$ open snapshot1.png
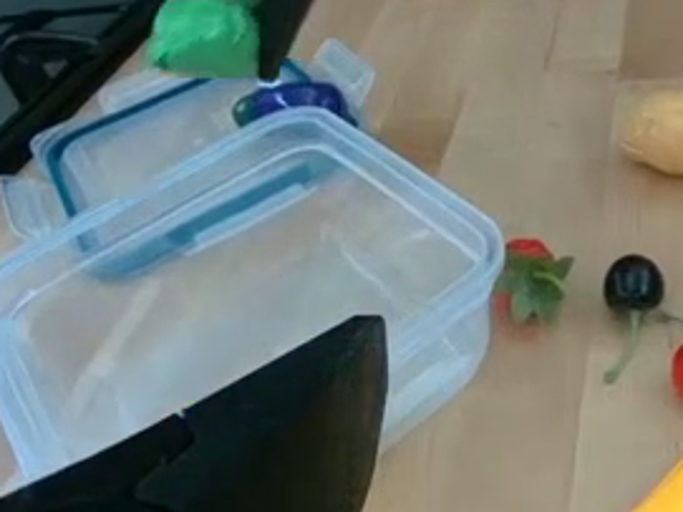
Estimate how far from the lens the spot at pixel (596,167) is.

Maybe 16.1 inches.

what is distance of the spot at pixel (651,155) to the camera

Depth: 14.9 inches.

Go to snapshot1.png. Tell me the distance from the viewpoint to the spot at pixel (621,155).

I'd say 16.1 inches.

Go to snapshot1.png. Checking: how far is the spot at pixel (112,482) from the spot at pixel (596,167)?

I'd say 14.8 inches.

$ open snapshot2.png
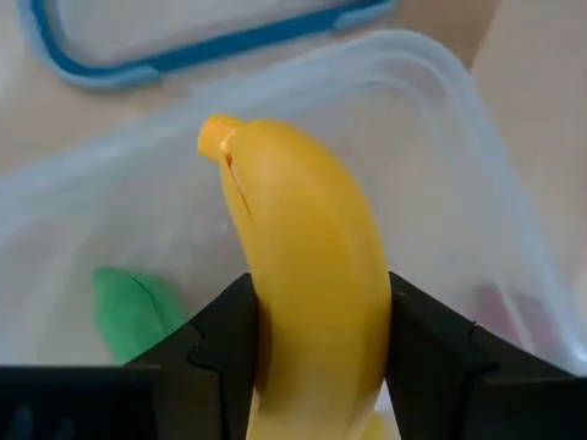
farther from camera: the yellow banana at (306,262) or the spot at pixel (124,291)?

The spot at pixel (124,291) is farther.

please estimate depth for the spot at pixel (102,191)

6.4 inches or so.

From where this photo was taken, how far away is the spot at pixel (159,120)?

The depth is 6.6 inches.

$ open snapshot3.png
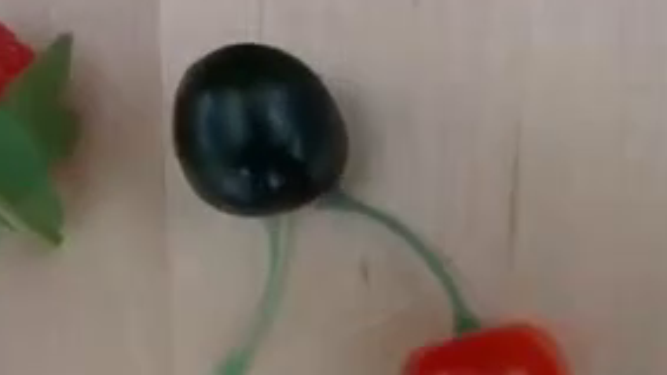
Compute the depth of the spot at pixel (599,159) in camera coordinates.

The spot at pixel (599,159) sits about 4.4 inches away.

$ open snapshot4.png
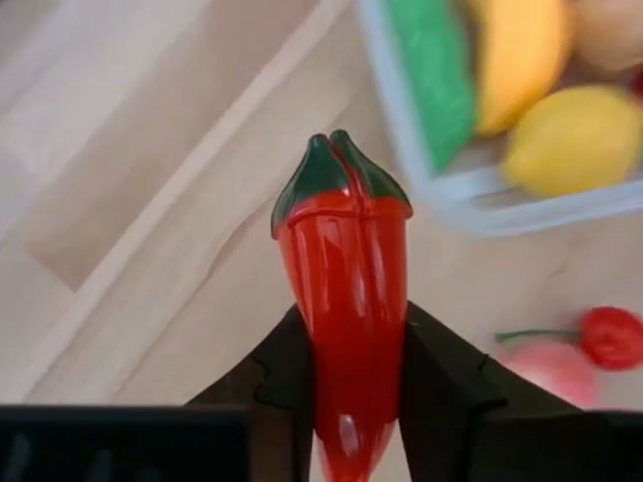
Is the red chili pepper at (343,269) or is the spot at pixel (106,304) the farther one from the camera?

The spot at pixel (106,304) is more distant.

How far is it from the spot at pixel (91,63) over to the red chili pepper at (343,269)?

Roughly 8.0 inches in a straight line.

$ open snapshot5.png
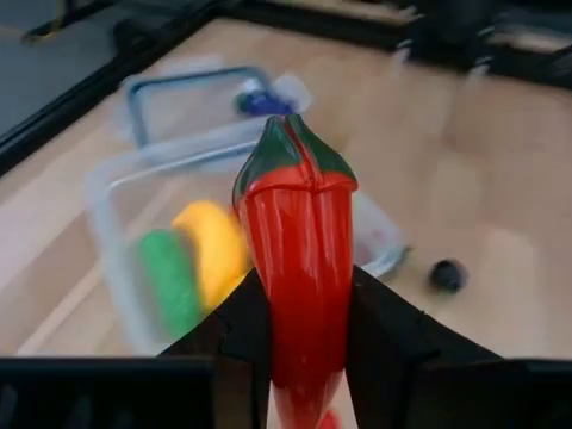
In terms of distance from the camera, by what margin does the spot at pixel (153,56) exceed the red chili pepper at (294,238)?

16.7 inches, approximately.

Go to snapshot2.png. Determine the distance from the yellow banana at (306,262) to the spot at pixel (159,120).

Straight line: 4.7 inches.

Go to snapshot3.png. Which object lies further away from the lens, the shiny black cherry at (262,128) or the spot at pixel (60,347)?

Farther: the spot at pixel (60,347)

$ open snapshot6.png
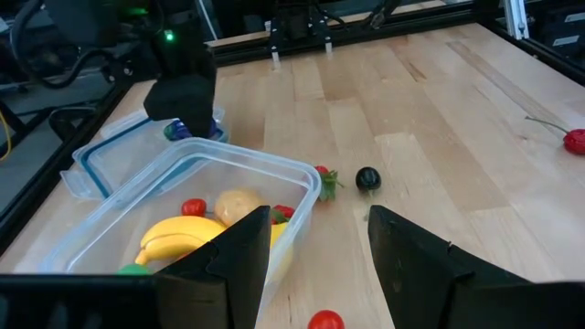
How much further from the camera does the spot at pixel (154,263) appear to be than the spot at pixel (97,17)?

It's 1.4 inches farther away.

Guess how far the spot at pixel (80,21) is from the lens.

Depth: 9.0 inches.

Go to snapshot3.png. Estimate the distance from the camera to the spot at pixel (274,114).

Somewhere near 4.1 inches.

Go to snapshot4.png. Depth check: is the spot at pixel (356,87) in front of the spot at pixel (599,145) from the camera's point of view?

no

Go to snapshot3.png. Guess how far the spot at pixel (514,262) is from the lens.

4.5 inches, roughly.

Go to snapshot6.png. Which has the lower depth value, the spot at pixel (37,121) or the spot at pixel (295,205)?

Going with the spot at pixel (295,205).

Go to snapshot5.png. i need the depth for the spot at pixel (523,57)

Estimated at 21.4 inches.

